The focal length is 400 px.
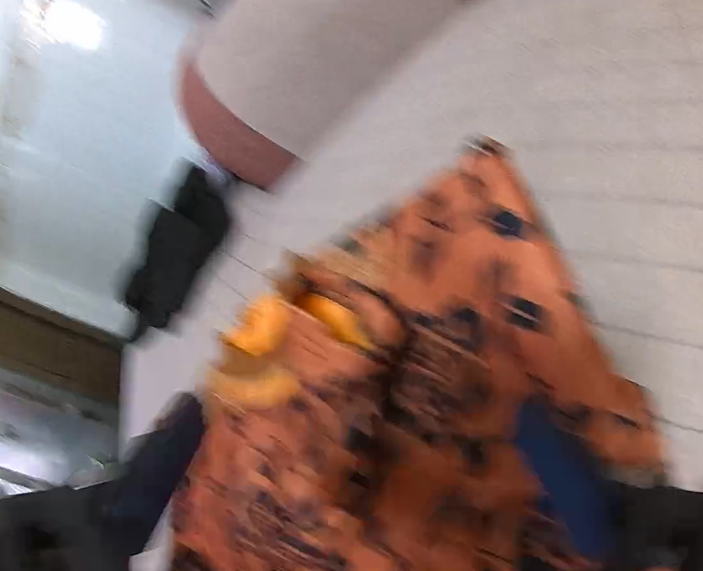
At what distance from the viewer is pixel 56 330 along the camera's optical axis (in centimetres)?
95.7

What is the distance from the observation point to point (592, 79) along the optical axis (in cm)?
21.7

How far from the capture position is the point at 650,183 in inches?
6.53

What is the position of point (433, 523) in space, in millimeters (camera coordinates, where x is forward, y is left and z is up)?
(169, -40, -119)

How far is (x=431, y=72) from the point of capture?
37.3 cm

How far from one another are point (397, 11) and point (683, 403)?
1.538ft

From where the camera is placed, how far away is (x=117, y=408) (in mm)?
988

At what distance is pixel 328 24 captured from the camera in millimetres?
393

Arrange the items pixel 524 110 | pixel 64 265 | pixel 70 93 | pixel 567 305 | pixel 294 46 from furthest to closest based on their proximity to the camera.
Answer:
pixel 64 265 > pixel 70 93 > pixel 294 46 > pixel 524 110 > pixel 567 305

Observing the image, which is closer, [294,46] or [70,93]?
[294,46]

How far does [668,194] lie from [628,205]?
2.6 centimetres

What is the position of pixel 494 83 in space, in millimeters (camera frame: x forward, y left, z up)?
(295, -124, 175)

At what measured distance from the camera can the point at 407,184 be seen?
330mm

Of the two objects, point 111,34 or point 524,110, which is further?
point 111,34

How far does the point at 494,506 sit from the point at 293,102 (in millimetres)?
481

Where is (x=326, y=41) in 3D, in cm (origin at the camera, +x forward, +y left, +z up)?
(40.9, 3.1, 29.3)

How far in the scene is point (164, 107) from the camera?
62.4cm

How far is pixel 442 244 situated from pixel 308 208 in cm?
25.2

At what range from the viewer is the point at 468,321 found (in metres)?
0.199

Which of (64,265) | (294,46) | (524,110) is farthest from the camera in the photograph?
(64,265)

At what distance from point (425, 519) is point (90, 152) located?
0.862 metres

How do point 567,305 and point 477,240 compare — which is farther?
point 477,240

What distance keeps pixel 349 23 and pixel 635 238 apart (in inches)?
15.60
